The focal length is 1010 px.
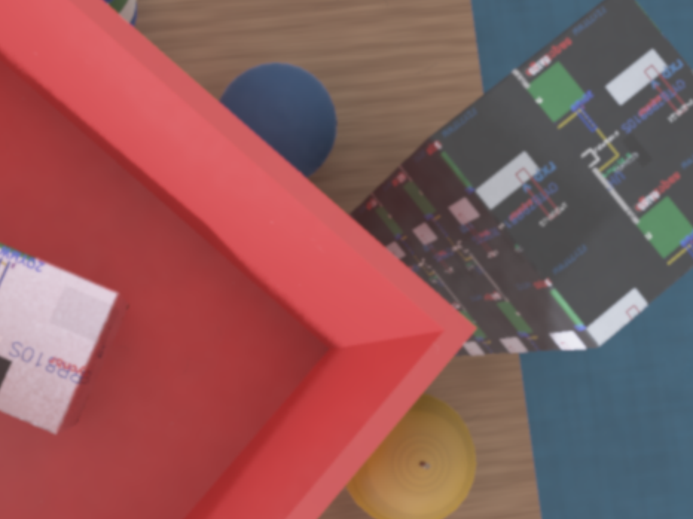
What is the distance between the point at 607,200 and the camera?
0.993ft

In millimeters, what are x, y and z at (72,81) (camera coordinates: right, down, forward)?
(-103, -67, 371)

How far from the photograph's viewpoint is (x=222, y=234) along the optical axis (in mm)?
421

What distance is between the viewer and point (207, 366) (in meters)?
0.473

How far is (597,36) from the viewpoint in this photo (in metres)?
0.308

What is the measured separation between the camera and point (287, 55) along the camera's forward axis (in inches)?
19.65

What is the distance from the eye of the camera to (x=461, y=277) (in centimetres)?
36.2

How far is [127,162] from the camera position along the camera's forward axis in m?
0.451

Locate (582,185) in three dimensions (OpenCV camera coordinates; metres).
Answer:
(0.069, -0.022, 0.302)

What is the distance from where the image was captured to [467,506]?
48.8 cm

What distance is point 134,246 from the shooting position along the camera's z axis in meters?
0.474
